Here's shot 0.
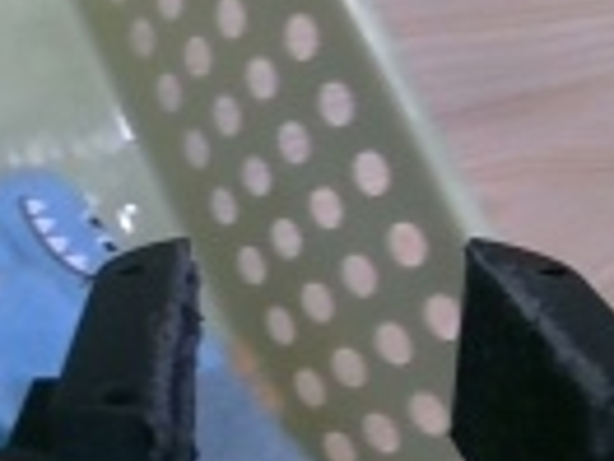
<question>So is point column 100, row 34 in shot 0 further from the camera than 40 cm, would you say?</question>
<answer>no</answer>
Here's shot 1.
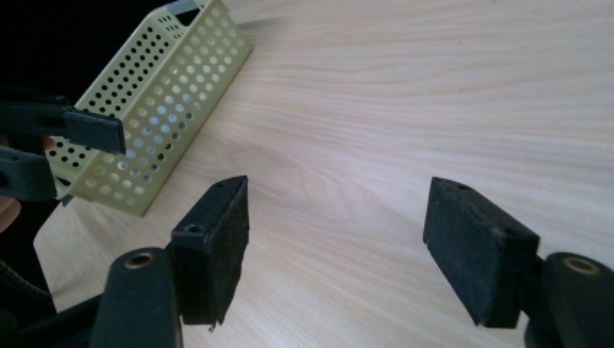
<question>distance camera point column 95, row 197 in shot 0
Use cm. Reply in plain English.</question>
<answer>The camera is separated from point column 95, row 197 in shot 0 by 24.0 cm.</answer>
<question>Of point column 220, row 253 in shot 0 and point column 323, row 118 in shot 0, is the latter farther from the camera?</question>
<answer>no</answer>
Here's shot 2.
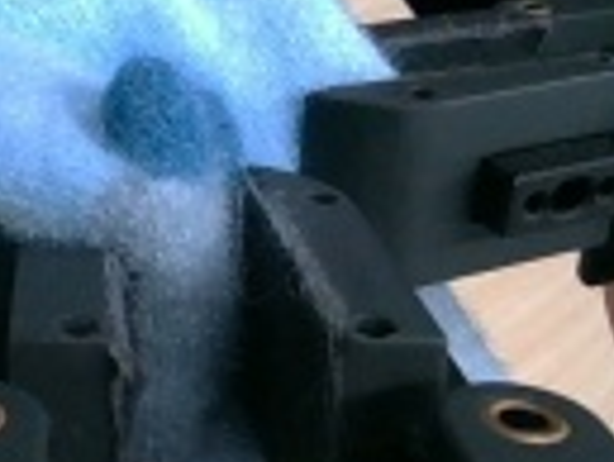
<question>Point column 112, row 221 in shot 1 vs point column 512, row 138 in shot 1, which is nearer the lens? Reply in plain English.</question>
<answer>Looking at point column 112, row 221 in shot 1 and point column 512, row 138 in shot 1, what sits nearer the lens is point column 512, row 138 in shot 1.</answer>
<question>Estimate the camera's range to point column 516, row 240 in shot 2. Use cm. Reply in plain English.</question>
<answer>Point column 516, row 240 in shot 2 lies at roughly 13.0 cm from the camera.</answer>
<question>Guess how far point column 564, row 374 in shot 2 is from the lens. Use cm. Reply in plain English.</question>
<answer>The z-distance from the camera to point column 564, row 374 in shot 2 is 54.7 cm.</answer>
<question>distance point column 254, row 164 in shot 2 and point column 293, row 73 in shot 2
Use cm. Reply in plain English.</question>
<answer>A straight line from point column 254, row 164 in shot 2 to point column 293, row 73 in shot 2 would be 1.6 cm long.</answer>
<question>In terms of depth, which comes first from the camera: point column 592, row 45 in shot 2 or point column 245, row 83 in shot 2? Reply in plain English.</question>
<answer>Looking at point column 592, row 45 in shot 2 and point column 245, row 83 in shot 2, what sits nearer the lens is point column 245, row 83 in shot 2.</answer>
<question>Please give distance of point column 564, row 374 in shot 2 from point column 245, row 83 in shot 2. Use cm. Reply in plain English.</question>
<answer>Point column 564, row 374 in shot 2 and point column 245, row 83 in shot 2 sit about 46.1 cm from each other.</answer>
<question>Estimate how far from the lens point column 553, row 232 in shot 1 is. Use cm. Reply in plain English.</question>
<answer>Point column 553, row 232 in shot 1 is at a depth of 15.4 cm.</answer>
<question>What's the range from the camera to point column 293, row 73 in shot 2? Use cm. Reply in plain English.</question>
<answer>The camera is separated from point column 293, row 73 in shot 2 by 11.9 cm.</answer>
